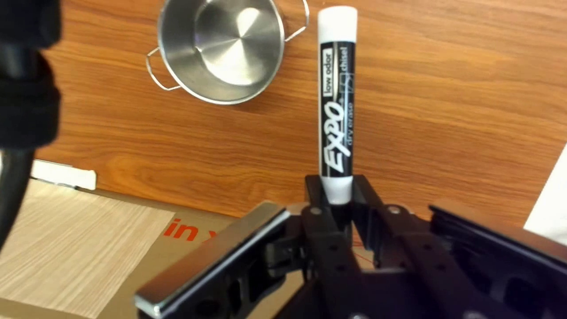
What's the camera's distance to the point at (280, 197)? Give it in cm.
The point at (280, 197) sits about 36.2 cm away.
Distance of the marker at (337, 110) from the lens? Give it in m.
Somewhere near 0.151 m.
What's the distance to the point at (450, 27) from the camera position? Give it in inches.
Roughly 10.8 in.
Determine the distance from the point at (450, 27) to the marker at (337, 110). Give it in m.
About 0.191 m.
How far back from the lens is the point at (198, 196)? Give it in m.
That's 0.377 m.
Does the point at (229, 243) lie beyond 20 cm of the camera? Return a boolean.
False
